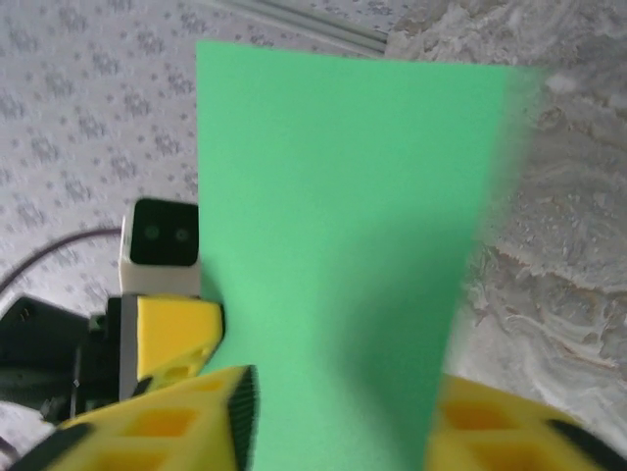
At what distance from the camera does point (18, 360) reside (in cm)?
23.4

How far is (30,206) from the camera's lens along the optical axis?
0.650 meters

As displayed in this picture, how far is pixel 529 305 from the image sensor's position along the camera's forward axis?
27.4 centimetres

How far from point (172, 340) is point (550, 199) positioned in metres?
0.266

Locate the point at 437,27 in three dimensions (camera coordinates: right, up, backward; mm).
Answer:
(166, 281, -514)

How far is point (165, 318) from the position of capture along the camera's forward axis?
16.1 centimetres

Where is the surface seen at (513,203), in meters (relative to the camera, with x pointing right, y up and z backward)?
(0.162, 0.026, -0.309)

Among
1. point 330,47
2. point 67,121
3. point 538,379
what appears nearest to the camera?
point 538,379

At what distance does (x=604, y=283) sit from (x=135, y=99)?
2.409ft

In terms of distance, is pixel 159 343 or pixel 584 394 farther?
pixel 584 394

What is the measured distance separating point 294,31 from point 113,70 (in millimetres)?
345

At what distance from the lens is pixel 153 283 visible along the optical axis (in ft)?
0.747

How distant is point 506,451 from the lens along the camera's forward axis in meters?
0.058

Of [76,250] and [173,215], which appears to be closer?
[173,215]

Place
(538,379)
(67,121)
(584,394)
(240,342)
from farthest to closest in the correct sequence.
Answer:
(67,121), (538,379), (584,394), (240,342)

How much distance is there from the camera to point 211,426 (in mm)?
63

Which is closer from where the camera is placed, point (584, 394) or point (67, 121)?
point (584, 394)

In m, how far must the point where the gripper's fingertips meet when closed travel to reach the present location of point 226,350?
0.072

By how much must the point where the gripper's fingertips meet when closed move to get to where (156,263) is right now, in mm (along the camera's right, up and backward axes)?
(-96, 19, -136)

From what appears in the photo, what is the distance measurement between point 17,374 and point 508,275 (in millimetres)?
349

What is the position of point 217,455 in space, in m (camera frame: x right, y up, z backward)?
(-0.017, -0.037, -0.065)

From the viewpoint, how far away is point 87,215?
673 mm

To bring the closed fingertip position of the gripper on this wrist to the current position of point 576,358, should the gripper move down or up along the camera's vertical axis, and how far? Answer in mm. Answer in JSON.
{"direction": "down", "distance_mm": 39}

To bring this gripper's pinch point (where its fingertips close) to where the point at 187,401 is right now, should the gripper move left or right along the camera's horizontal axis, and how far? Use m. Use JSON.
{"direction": "left", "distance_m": 0.025}

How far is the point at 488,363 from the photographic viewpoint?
0.303 meters

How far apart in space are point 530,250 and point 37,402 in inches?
14.34

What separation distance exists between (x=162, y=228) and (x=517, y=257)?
259 mm
